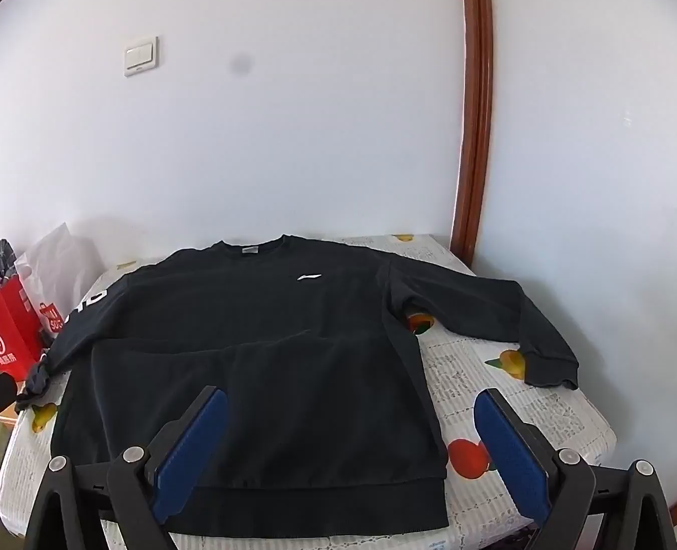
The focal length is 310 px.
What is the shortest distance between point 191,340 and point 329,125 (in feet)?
1.759

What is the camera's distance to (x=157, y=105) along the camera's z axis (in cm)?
54.0

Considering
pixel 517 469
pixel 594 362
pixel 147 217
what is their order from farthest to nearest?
1. pixel 147 217
2. pixel 594 362
3. pixel 517 469

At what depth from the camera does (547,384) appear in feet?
1.120

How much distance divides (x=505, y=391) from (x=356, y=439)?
21.6 cm

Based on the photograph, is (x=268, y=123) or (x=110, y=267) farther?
(x=110, y=267)

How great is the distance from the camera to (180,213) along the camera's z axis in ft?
2.211

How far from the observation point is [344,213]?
76.3 centimetres

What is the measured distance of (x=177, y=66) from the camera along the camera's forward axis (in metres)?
0.508

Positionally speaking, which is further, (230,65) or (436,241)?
(436,241)

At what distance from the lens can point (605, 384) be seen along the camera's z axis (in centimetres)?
36.9

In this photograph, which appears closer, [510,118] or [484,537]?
[484,537]

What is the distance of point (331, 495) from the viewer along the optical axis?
0.234 metres

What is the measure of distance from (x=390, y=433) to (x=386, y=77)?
71.6 cm

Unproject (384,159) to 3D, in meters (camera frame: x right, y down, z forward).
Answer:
(0.110, -0.284, 0.715)

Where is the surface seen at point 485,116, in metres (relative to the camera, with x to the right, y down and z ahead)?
(0.359, -0.405, 0.636)

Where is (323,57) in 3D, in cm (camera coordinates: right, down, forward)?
(-3.8, -49.1, 57.0)

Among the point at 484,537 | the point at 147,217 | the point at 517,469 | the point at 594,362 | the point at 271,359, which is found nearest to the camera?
the point at 517,469

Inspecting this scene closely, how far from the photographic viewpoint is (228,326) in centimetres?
45.1

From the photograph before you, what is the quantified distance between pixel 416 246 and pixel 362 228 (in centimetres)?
14.8

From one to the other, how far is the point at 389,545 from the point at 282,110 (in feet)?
2.504

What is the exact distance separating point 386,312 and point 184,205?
1.776ft

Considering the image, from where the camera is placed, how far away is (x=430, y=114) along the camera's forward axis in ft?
2.213
